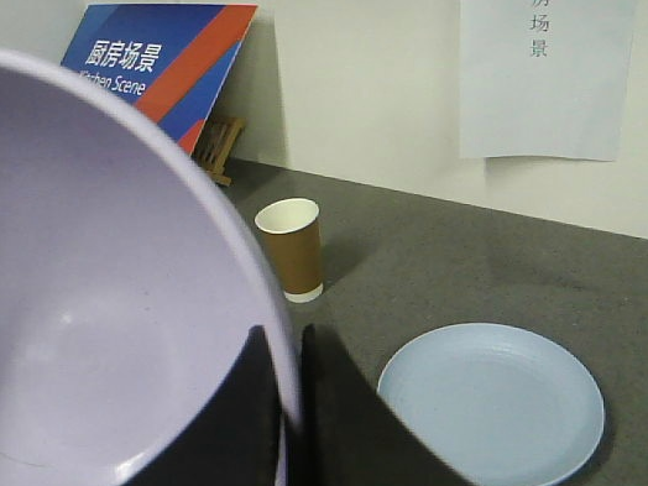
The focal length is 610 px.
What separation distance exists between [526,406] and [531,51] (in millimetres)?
462

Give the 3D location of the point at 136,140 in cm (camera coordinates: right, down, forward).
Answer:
(-4.2, -2.3, 13.4)

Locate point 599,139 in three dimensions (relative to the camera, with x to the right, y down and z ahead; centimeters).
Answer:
(37.4, -14.2, 85.2)

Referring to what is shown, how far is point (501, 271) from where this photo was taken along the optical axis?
0.867 meters

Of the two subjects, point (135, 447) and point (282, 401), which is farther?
point (135, 447)

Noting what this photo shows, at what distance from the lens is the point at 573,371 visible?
25.93 inches

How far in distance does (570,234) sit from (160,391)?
851mm

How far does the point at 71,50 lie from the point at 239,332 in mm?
1420

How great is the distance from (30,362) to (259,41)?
1.055 metres

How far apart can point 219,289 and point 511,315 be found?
26.98 inches

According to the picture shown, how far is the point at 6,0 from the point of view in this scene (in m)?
1.258

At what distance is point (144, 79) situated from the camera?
3.819 ft

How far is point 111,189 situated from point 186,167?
0.049 m

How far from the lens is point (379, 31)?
3.200 feet

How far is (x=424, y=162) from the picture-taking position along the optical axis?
3.442 ft

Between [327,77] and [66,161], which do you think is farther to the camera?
[327,77]

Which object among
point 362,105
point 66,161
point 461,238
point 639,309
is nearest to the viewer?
point 66,161

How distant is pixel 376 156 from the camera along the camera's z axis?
3.632 ft

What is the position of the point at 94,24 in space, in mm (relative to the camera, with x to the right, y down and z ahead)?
(-519, -497, 1356)

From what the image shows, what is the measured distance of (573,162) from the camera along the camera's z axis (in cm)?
89.1

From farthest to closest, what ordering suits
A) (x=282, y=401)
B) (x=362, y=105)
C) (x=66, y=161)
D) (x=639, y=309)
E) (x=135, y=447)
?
(x=362, y=105) > (x=639, y=309) > (x=135, y=447) > (x=66, y=161) > (x=282, y=401)

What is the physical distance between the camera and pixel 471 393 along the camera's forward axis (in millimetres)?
677

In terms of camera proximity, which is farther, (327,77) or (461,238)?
(327,77)
